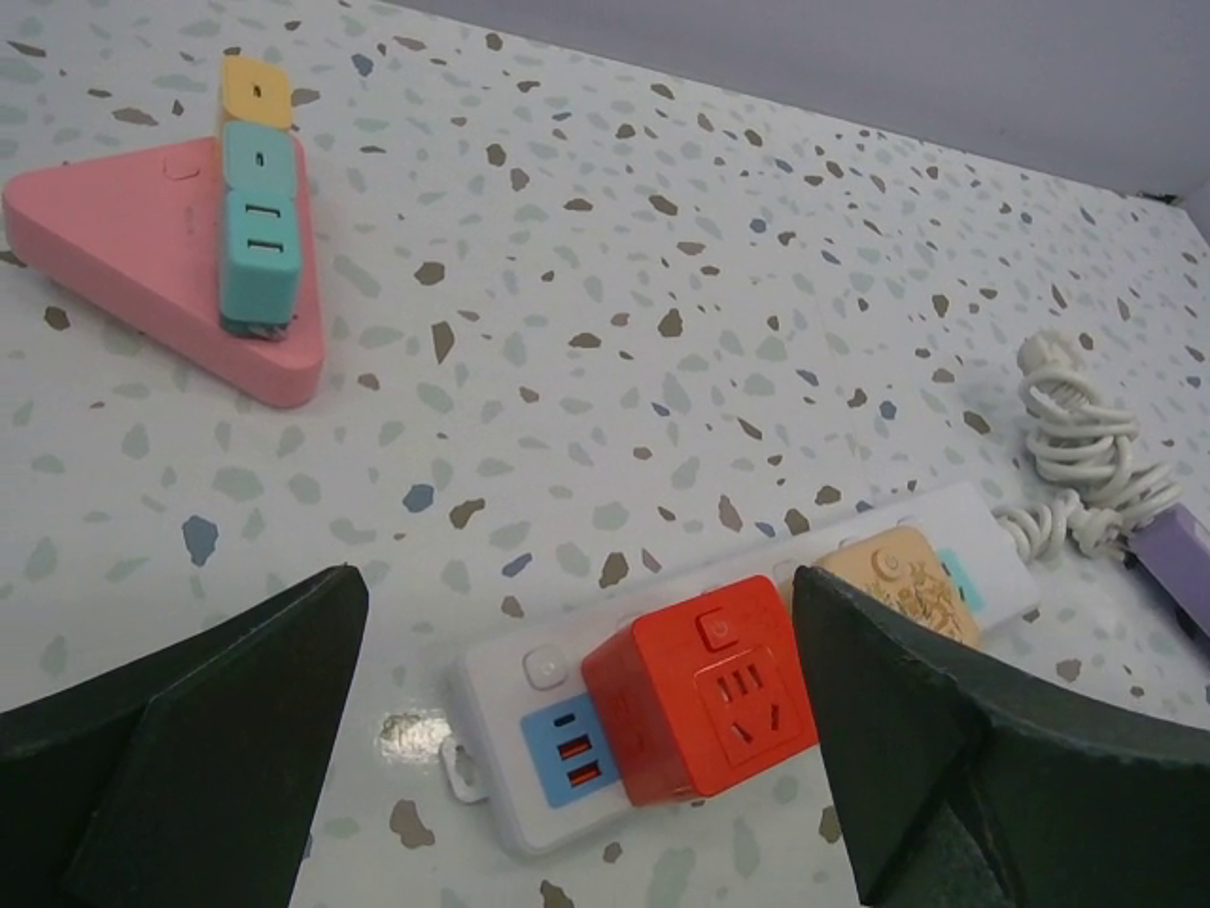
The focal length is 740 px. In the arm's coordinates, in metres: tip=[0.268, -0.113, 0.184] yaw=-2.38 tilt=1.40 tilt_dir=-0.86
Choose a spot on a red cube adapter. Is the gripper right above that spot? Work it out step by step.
Red cube adapter: at (694, 689)
Going straight down, the gripper lands at: (460, 743)
Gap right in the picture: about 0.062 m
Gap up in the picture: about 0.004 m
Picture right, in the arm's axes = (cos(yaw), sin(yaw)) = (cos(-2.38), sin(-2.38)) = (-0.724, -0.690)
Picture up, in the arm's axes = (-sin(yaw), cos(yaw)) = (0.690, -0.724)
Move = gap right * picture right + gap up * picture up = 0.062 * (-0.724, -0.690) + 0.004 * (0.690, -0.724) = (-0.042, -0.046) m
Target = tip + move = (0.268, -0.113) + (-0.042, -0.046) = (0.226, -0.159) m
Distance to move = sqrt((-0.042)^2 + (-0.046)^2) = 0.062 m
Lined up (within 0.02 m)? 0.062 >= 0.02, so no
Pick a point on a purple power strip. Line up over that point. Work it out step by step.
Purple power strip: at (1175, 543)
Going straight down, the gripper lands at: (460, 743)
Gap right in the picture: about 0.404 m
Gap up in the picture: about 0.126 m
Picture right, in the arm's axes = (cos(yaw), sin(yaw)) = (cos(-2.38), sin(-2.38)) = (-0.724, -0.690)
Picture up, in the arm's axes = (-sin(yaw), cos(yaw)) = (0.690, -0.724)
Move = gap right * picture right + gap up * picture up = 0.404 * (-0.724, -0.690) + 0.126 * (0.690, -0.724) = (-0.206, -0.370) m
Target = tip + move = (0.268, -0.113) + (-0.206, -0.370) = (0.062, -0.483) m
Distance to move = sqrt((-0.206)^2 + (-0.370)^2) = 0.423 m
Lined up to begin with (within 0.02 m)? 0.423 >= 0.02, so no
